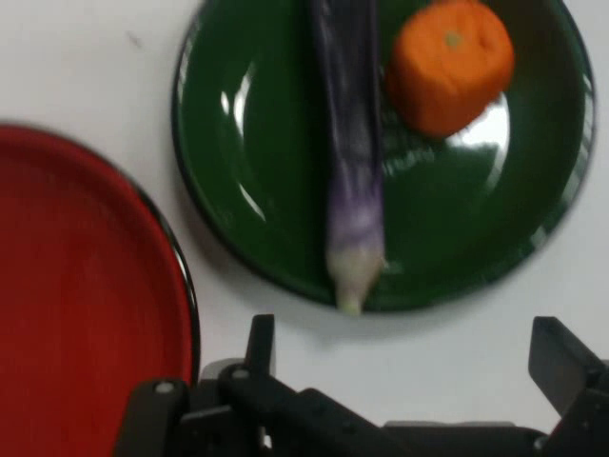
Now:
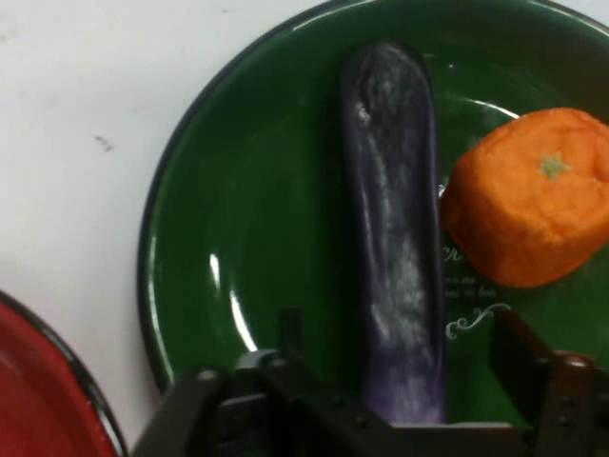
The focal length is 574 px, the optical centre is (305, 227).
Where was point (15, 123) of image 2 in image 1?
[62, 29]
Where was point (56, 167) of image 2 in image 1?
[97, 61]
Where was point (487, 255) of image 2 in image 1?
[412, 109]
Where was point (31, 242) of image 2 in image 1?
[83, 116]
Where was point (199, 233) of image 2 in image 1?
[208, 102]
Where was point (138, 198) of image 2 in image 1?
[160, 82]
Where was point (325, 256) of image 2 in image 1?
[301, 120]
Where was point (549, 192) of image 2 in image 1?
[450, 57]
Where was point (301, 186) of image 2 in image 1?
[281, 69]
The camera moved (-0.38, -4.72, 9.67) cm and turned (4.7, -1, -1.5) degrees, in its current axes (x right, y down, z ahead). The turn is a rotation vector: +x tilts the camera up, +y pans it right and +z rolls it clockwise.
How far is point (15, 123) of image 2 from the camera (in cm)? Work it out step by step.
Same point in image 1: (62, 29)
Lens distortion: small
With the camera's turn undone = (62, 29) rotated by (-4.7, 1, 1.5) degrees = (84, 76)
Disparity in x = 84 - 15 = 69 px
Pixels from centre = 84 - 305 = -221 px
Depth = (focal length * move right - pixels from centre * move ahead) / disparity = (574 * (-0.38) - (-221) * 9.67) / 69 = (-218.12 - (-2137.07)) / 69 = 1918.95 / 69 = 27.8 cm
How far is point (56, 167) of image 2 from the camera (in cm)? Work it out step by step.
Same point in image 1: (97, 61)
Lens distortion: small
With the camera's turn undone = (97, 61) rotated by (-4.7, 1, 1.5) degrees = (116, 107)
Disparity in x = 116 - 56 = 60 px
Pixels from centre = 116 - 305 = -189 px
Depth = (focal length * move right - pixels from centre * move ahead) / disparity = (574 * (-0.38) - (-189) * 9.67) / 60 = (-218.12 - (-1827.63)) / 60 = 1609.51 / 60 = 26.8 cm
